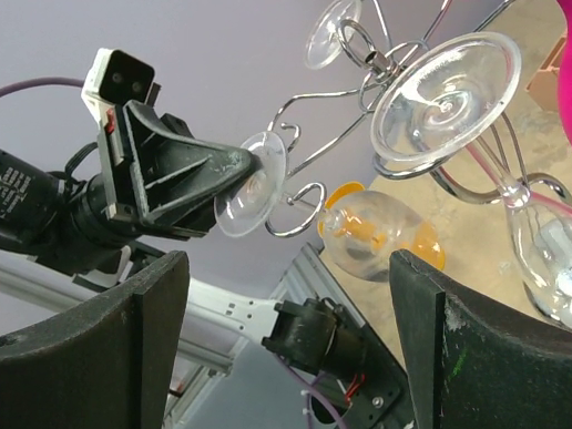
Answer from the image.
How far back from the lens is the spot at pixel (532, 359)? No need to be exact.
0.06 meters

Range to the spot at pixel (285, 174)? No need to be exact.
0.26 meters

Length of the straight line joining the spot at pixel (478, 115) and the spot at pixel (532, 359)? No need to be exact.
0.13 meters

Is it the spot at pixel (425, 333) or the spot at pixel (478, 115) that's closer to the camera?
the spot at pixel (425, 333)

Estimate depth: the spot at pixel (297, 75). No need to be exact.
0.75 meters

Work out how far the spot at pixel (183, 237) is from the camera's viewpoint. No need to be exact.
0.33 meters

